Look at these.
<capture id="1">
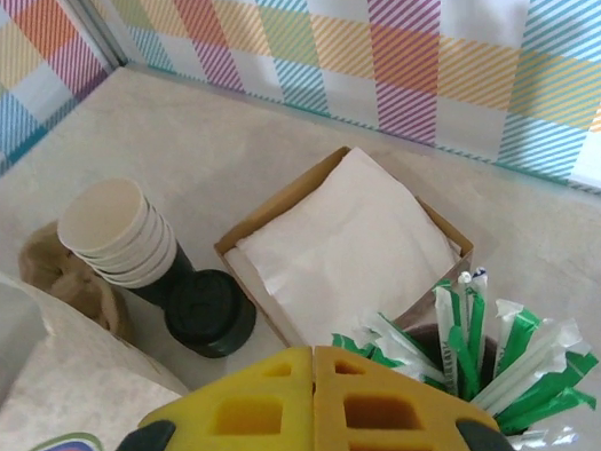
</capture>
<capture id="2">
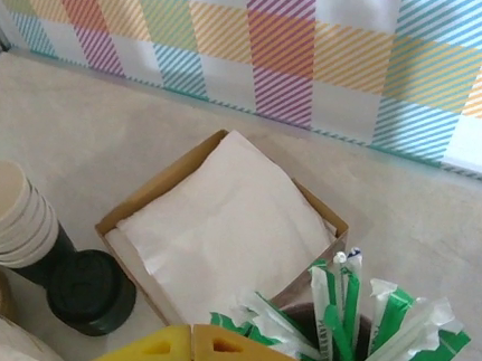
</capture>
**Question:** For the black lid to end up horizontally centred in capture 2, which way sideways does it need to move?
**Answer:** Right

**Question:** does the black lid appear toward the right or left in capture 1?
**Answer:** Left

